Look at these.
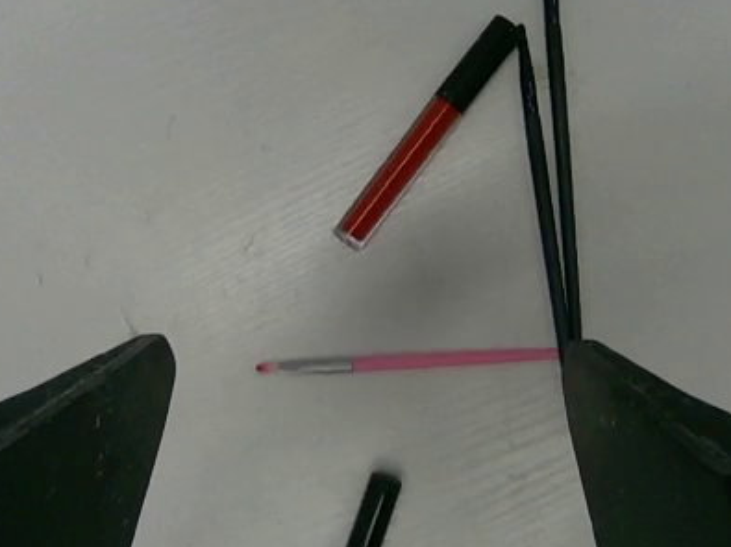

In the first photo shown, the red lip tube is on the right.
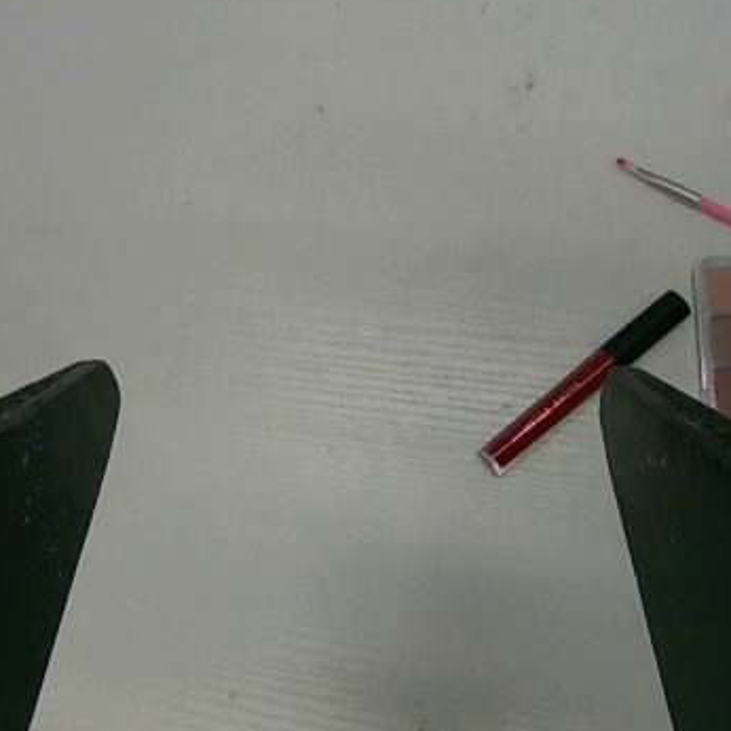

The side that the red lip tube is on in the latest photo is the right.
